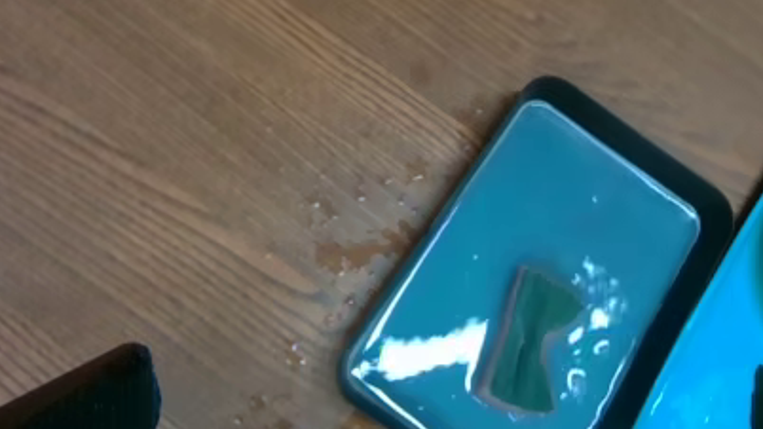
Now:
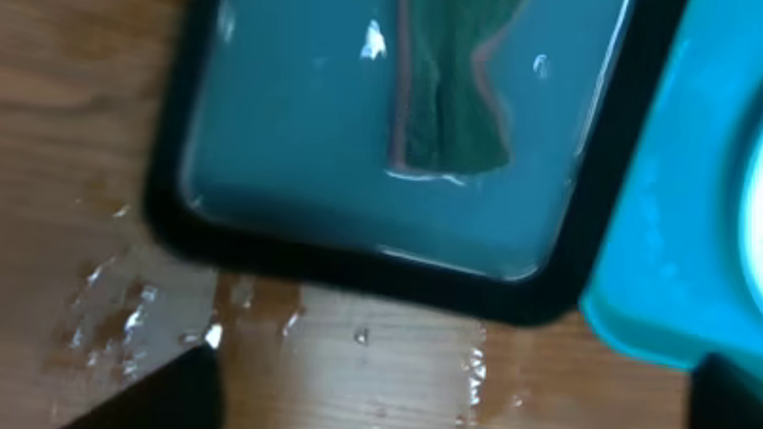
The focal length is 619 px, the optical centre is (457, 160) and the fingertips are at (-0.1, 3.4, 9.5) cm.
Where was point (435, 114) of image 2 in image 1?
[516, 364]
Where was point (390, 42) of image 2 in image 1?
[499, 314]
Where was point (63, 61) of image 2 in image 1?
[313, 266]
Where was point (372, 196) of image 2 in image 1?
[458, 409]
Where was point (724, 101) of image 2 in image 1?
[695, 424]
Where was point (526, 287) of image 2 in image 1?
out of view
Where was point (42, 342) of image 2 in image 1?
out of view
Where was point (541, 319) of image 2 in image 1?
out of view
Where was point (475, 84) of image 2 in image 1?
[541, 356]
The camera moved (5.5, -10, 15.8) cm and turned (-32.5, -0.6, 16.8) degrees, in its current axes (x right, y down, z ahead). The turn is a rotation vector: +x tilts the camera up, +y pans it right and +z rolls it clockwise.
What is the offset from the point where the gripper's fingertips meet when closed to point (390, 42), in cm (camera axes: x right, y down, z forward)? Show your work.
Match in image 1: (499, 314)
Lens distortion: small
Corrected for the turn = (499, 314) rotated by (32.5, 0.6, -16.8) degrees = (497, -63)
Parallax in x = 497 - 390 = 107 px
Pixels from centre = 497 - 457 = 40 px
Depth = (focal length * move right - pixels from centre * move ahead) / parallax = (619 * 5.5 - 40 * 15.8) / 107 = (3404.5 - 632) / 107 = 2772.5 / 107 = 25.9 cm
Right of the camera = (x - centre x) * depth / focal length = (390 - 457) * 25.9 / 619 = -2.8 cm
Down from the camera = (y - centre y) * depth / focal length = (42 - 160) * 25.9 / 619 = -4.9 cm
From the fingertips = (right, down, depth) - fingertips = (-2.8, -4.9, 25.9) - (-0.1, 3.4, 9.5) = (-2.7, -8.3, 16.4) cm
Between the fingers? no
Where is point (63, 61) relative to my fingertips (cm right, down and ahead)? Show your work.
Match in image 1: (313, 266)
Lens distortion: small
Corrected for the turn = (313, 266) rotated by (32.5, 0.6, -16.8) degrees = (298, -54)
Parallax in x = 298 - 63 = 235 px
Pixels from centre = 298 - 457 = -159 px
Depth = (focal length * move right - pixels from centre * move ahead) / parallax = (619 * 5.5 - (-159) * 15.8) / 235 = (3404.5 - (-2512.2)) / 235 = 5916.7 / 235 = 25.2 cm
Right of the camera: about -16.2 cm
Down from the camera: about -4.1 cm
From the fingertips = (right, down, depth) - fingertips = (-16.2, -4.1, 25.2) - (-0.1, 3.4, 9.5) = (-16.1, -7.5, 15.7) cm
Between the fingers? no
